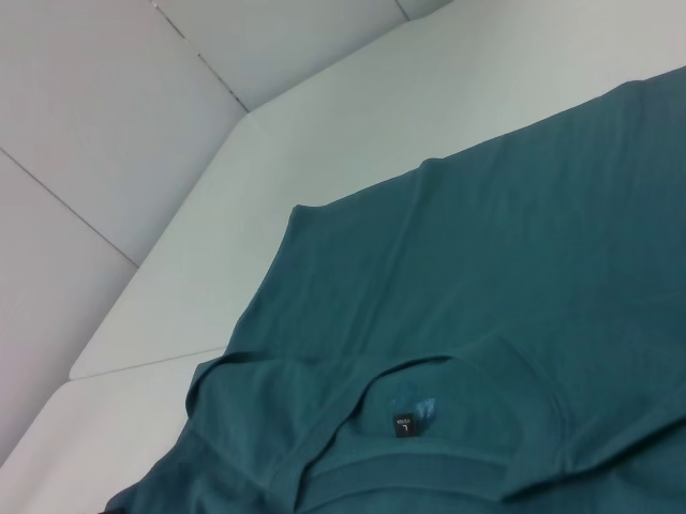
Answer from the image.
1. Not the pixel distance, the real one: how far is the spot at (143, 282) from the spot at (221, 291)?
approx. 0.250 meters
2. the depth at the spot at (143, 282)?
approx. 0.930 meters
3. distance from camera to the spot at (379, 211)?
approx. 0.616 meters
